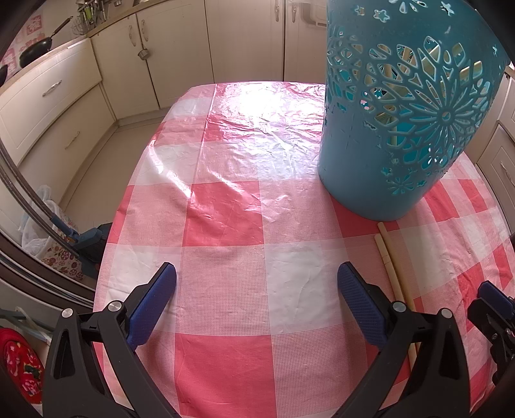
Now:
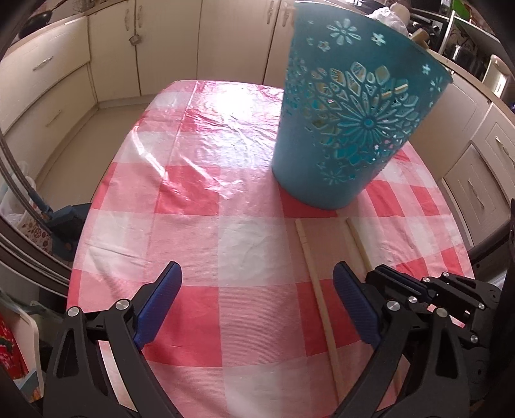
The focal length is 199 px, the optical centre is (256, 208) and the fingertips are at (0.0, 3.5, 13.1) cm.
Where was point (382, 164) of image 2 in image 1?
[450, 164]
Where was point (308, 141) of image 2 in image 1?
[372, 143]
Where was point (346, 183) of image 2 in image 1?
[413, 190]
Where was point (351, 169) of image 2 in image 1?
[421, 174]
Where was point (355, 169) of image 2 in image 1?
[426, 174]
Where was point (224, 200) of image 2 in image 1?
[268, 223]
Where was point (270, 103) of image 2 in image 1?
[301, 100]
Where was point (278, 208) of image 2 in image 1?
[334, 227]
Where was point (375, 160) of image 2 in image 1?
[447, 161]
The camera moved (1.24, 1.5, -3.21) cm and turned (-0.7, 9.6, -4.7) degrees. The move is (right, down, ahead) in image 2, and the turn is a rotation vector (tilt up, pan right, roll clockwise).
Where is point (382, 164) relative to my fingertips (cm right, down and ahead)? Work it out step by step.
Match in image 1: (450, 164)
Lens distortion: significant, but it mostly cancels in the depth
Without the rotation = (450, 164) rotated by (0.7, -9.6, 4.7) degrees = (396, 180)
Shift in y = 180 − 164 = 16 px
Pixels from centre = 180 − 208 = -28 px
Depth = (focal length × move down − pixels from centre × move ahead) ÷ shift = (199 × 1.5 − (-28) × (-3.21)) ÷ 16 = (298.5 − 89.88) ÷ 16 = 208.62 ÷ 16 = 13.0 cm
Right of the camera ≈ 9.9 cm
Down from the camera ≈ -3.5 cm
Offset = (right, down, depth) − fingertips = (9.9, -3.5, 13.0) − (0.0, 3.5, 13.1) = (9.9, -7.0, -0.1) cm
Between the fingers? no
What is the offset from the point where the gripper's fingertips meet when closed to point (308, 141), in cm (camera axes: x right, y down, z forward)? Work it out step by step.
Match in image 1: (372, 143)
Lens distortion: too large to triangulate
Depth by eye ≈ 13.1 cm
Right of the camera ≈ 3.7 cm
Down from the camera ≈ -4.7 cm
Offset = (right, down, depth) − fingertips = (3.7, -4.7, 13.1) − (0.0, 3.5, 13.1) = (3.7, -8.2, 0.0) cm
Between the fingers? no
